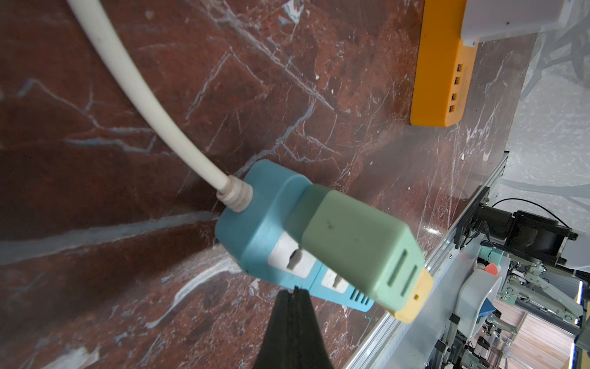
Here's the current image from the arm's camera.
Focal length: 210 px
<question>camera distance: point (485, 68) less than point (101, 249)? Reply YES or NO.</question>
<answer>NO.</answer>
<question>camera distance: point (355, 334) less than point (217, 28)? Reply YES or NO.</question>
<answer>NO.</answer>
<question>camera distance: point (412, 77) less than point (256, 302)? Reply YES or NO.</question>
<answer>NO.</answer>
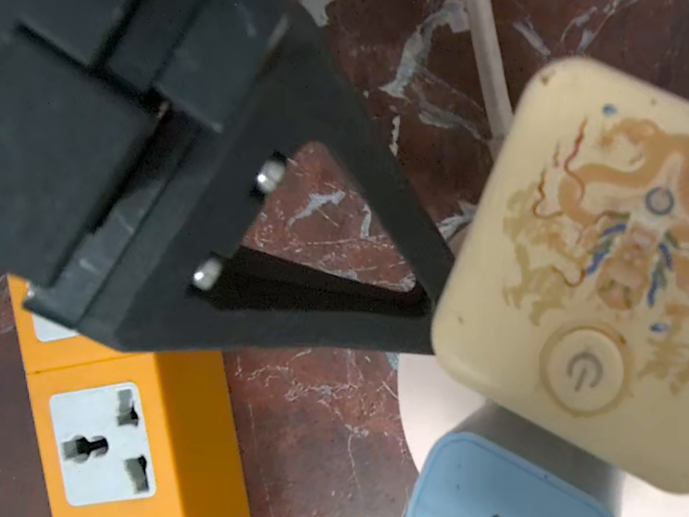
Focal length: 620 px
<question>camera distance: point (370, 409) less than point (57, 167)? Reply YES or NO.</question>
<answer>NO.</answer>
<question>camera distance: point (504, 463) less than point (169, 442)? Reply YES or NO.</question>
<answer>YES.</answer>
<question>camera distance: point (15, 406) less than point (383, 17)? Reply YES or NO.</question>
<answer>NO.</answer>
